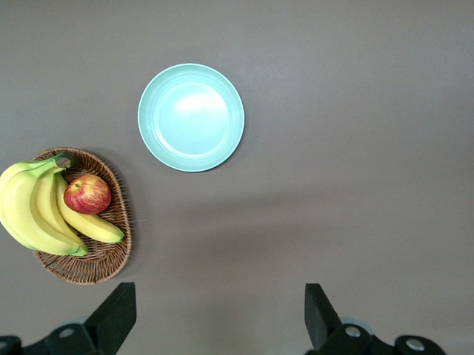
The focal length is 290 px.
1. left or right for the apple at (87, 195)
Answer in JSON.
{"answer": "left"}
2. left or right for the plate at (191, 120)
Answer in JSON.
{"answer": "left"}
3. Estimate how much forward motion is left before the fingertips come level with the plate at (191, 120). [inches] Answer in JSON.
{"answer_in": 15.7}
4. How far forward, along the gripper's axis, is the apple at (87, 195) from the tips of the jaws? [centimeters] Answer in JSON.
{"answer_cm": 34.8}
